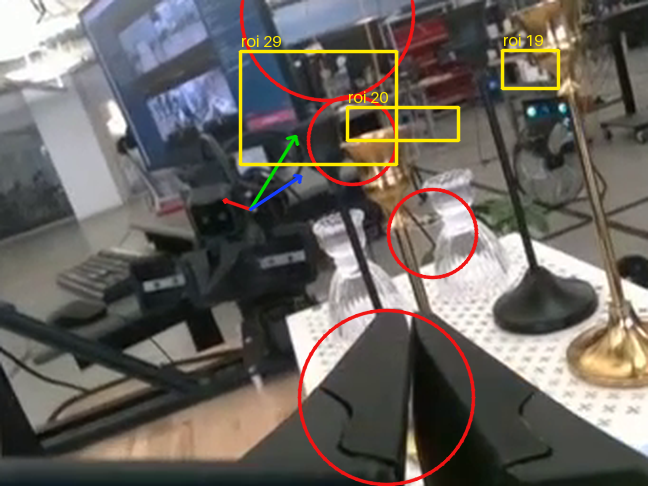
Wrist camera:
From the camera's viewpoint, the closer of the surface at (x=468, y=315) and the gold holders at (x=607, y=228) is the gold holders at (x=607, y=228).
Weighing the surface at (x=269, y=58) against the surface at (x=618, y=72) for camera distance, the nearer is the surface at (x=269, y=58).
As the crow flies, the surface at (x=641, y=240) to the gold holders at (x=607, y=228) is 3.26 metres.
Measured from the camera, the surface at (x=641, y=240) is 3.19 metres away.
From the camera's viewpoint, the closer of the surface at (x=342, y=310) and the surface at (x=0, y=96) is the surface at (x=342, y=310).
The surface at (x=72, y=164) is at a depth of 4.38 metres.
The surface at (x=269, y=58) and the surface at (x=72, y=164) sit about 3.67 metres from each other.
